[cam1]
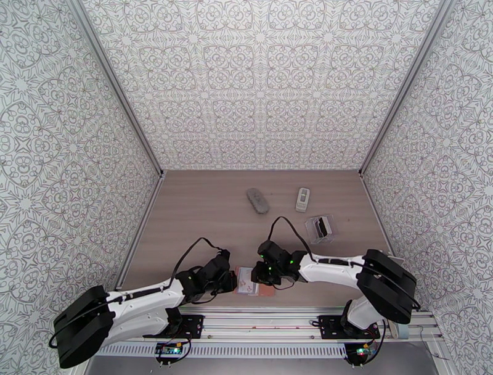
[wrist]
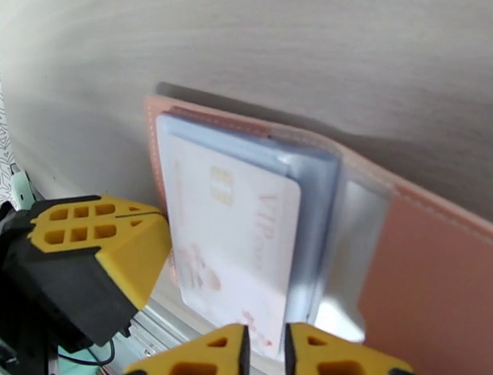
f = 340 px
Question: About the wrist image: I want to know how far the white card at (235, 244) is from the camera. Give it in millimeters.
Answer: 113

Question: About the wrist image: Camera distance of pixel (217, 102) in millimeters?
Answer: 111

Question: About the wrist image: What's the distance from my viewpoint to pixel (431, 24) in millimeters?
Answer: 60

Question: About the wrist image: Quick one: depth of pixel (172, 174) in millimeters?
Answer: 121

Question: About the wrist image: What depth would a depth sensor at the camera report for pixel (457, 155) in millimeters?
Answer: 68

